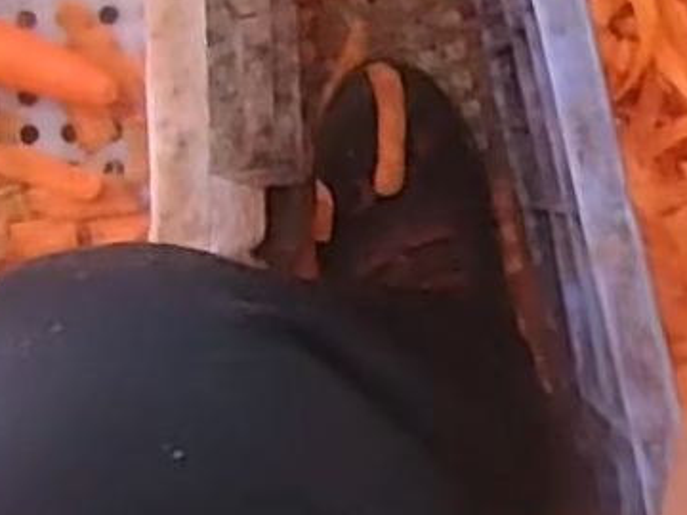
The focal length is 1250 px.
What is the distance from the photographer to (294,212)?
630mm

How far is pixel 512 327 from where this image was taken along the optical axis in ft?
1.97

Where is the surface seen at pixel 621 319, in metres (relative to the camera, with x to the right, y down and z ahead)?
(0.082, 0.018, 0.382)

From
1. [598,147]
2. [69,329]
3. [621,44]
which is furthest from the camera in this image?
[621,44]

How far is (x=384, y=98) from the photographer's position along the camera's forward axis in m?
0.60

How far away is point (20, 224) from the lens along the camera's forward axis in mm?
627

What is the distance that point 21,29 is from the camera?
624 millimetres

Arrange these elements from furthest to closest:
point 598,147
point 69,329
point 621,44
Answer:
point 621,44
point 598,147
point 69,329

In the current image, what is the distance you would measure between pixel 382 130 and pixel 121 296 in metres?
0.37

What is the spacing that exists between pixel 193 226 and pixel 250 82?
0.18 meters

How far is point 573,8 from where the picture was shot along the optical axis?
0.38 m

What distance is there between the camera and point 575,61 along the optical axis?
381 mm

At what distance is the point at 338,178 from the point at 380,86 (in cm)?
4.9

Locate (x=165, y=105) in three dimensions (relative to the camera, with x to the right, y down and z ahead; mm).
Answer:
(-53, -45, 364)

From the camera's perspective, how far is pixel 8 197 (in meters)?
0.62

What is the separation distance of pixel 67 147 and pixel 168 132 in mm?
282

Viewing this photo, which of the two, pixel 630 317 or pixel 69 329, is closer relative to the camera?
pixel 69 329

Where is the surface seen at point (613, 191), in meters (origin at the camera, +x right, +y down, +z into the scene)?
(0.080, -0.020, 0.381)

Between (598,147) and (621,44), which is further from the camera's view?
(621,44)

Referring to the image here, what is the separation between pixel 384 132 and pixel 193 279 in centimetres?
35.7

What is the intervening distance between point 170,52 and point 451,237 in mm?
262

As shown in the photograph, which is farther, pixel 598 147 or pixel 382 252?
pixel 382 252

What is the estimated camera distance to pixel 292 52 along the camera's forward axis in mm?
624
